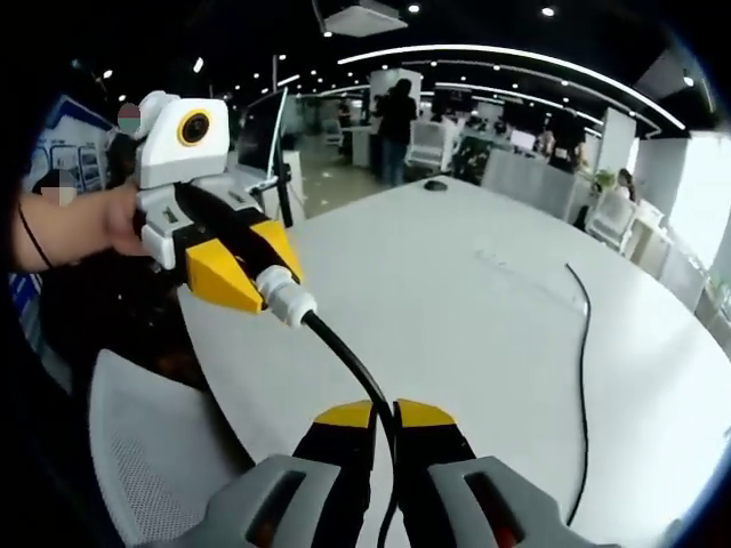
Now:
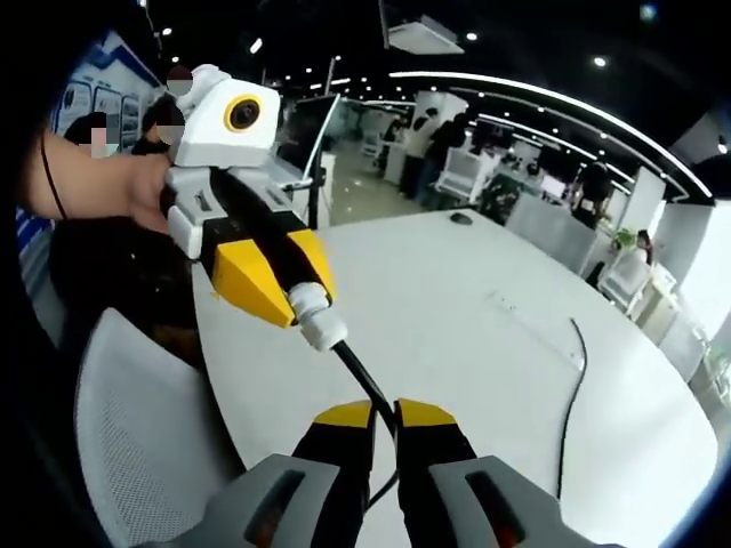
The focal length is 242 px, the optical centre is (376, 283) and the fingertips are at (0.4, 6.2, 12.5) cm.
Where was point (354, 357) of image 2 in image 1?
[331, 332]
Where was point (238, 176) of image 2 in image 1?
[200, 186]
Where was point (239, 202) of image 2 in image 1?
[203, 208]
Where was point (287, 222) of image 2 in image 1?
[249, 217]
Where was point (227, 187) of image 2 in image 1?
[191, 198]
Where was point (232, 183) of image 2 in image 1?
[195, 193]
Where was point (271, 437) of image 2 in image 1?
[279, 424]
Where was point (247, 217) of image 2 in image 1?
[211, 220]
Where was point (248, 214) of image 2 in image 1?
[212, 217]
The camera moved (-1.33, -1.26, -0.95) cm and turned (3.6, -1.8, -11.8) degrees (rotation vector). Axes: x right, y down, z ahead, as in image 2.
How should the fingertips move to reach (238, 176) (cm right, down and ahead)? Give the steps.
In image 1: (200, 186)
Lens distortion: too large to triangulate
Depth by eye ≈ 13.4 cm
Right of the camera ≈ -9.5 cm
Down from the camera ≈ -7.4 cm
From the fingertips = (right, down, depth) − fingertips = (-9.5, -7.4, 13.4) − (0.4, 6.2, 12.5) = (-9.9, -13.6, 0.9) cm
Between the fingers? no
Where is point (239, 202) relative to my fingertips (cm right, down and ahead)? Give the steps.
In image 1: (203, 208)
Lens distortion: too large to triangulate
Depth by eye ≈ 13.2 cm
Right of the camera ≈ -8.9 cm
Down from the camera ≈ -5.2 cm
From the fingertips = (right, down, depth) − fingertips = (-8.9, -5.2, 13.2) − (0.4, 6.2, 12.5) = (-9.3, -11.4, 0.7) cm
Between the fingers? no
